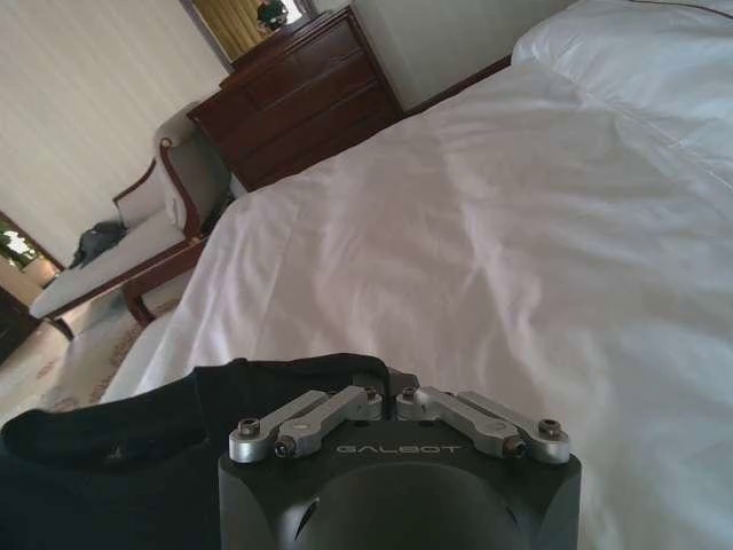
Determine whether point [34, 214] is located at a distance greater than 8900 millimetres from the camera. No.
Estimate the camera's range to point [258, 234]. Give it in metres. 1.15
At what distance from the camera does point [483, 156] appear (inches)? 33
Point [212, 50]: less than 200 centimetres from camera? No.
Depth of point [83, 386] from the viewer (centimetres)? 271
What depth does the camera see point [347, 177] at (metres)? 1.14
